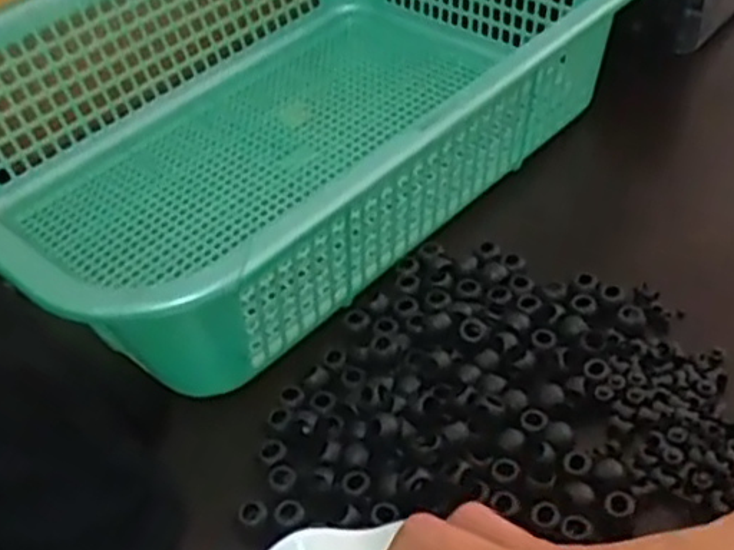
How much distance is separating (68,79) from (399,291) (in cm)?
26.4

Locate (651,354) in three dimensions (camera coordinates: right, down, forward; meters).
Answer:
(0.132, 0.037, 0.417)

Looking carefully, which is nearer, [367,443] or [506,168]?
[367,443]

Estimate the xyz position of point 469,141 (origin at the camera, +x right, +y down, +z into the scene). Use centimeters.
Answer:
(5.2, -6.8, 46.3)

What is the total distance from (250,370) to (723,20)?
40.5cm

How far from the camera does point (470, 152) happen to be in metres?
0.475

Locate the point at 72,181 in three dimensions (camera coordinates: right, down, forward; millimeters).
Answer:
(-177, -57, 580)

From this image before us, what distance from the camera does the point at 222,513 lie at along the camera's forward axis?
0.398 meters

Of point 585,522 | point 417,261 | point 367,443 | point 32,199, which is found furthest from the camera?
point 32,199

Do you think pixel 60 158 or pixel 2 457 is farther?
pixel 60 158

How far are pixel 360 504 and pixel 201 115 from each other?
33.0cm

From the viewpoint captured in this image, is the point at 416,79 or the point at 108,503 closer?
the point at 108,503

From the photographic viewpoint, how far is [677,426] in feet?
1.275

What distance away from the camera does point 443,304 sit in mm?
459

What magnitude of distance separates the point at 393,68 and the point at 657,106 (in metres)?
0.179

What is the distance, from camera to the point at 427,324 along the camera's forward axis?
17.35 inches

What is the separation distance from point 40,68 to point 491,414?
1.170 ft

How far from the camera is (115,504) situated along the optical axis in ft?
1.293

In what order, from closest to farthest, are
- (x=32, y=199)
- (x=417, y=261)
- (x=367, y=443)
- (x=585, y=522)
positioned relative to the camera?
(x=585, y=522) → (x=367, y=443) → (x=417, y=261) → (x=32, y=199)

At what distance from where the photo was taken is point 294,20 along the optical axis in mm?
677

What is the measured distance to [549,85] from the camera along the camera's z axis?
49.8 centimetres

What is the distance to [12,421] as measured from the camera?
39.2cm

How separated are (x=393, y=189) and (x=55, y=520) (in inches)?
7.96
